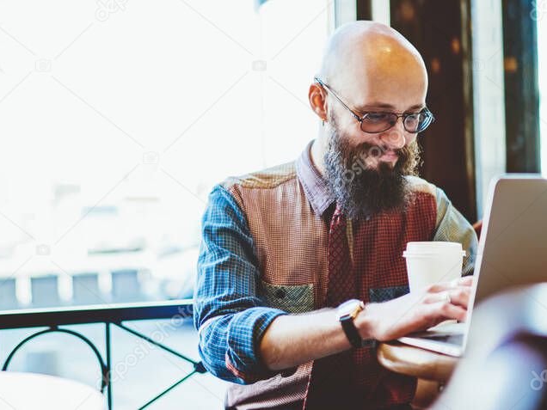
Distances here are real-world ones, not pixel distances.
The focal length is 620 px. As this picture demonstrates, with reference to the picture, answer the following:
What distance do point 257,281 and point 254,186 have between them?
23 centimetres

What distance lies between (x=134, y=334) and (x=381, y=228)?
0.80m

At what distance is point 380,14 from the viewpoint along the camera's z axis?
2122 millimetres

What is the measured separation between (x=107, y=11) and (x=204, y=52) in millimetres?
313

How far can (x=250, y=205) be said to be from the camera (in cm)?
144

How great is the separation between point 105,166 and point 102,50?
0.35 metres

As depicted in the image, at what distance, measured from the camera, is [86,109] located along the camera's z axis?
192 cm

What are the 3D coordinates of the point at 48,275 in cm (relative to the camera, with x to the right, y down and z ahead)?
(-68, 21, 194)

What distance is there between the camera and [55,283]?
6.41 feet

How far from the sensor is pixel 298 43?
2160 mm

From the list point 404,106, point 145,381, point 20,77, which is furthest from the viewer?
point 145,381

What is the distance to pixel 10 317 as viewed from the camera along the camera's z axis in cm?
168

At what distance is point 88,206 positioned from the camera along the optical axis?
1968mm

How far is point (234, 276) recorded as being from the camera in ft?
4.21

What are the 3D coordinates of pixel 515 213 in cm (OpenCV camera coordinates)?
(32, 1, 79)

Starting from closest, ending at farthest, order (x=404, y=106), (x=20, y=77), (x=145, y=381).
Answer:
1. (x=404, y=106)
2. (x=20, y=77)
3. (x=145, y=381)

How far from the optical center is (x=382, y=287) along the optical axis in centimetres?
146

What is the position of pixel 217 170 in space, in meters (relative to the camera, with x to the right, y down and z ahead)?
(-0.18, -0.11, 2.02)

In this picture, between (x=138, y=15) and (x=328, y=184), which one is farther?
(x=138, y=15)

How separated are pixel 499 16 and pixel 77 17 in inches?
58.6

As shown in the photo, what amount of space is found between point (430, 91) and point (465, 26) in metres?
0.29

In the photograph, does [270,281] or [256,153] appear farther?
[256,153]
